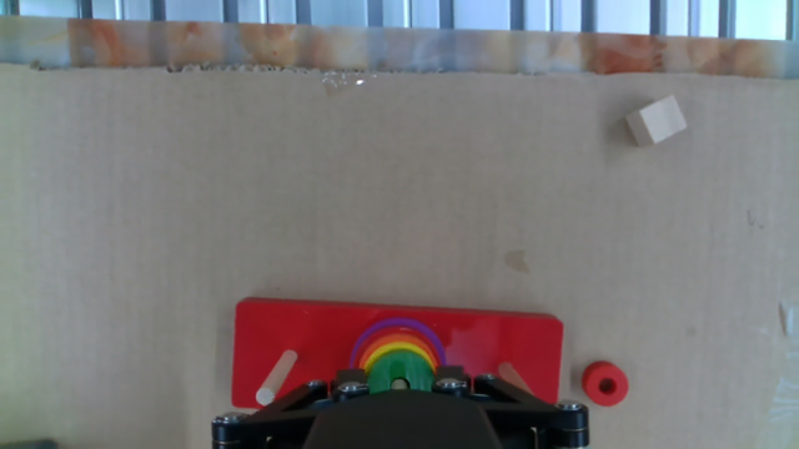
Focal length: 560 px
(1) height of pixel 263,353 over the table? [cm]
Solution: 2.1
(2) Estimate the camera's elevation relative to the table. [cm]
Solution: 31.9
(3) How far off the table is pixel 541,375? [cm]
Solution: 3.5
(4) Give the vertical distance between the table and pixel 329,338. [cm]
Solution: 2.8
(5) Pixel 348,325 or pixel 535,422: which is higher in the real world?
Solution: pixel 535,422
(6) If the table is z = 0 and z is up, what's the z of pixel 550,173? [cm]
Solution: 0.0
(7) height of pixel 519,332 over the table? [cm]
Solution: 3.2
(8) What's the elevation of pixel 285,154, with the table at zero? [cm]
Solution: 0.0
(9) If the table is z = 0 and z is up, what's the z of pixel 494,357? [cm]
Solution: 4.0
